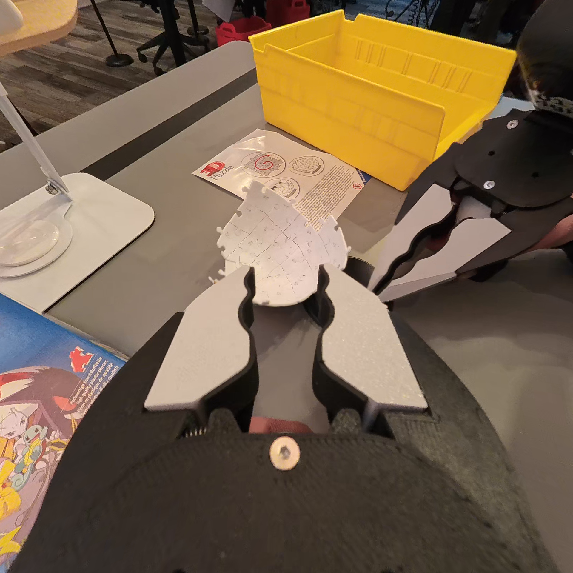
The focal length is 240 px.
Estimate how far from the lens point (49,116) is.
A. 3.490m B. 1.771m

B

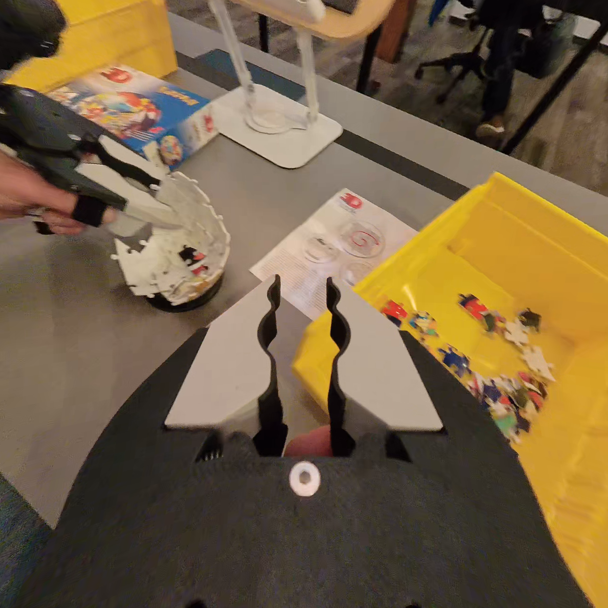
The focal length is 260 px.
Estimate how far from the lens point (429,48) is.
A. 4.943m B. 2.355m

B

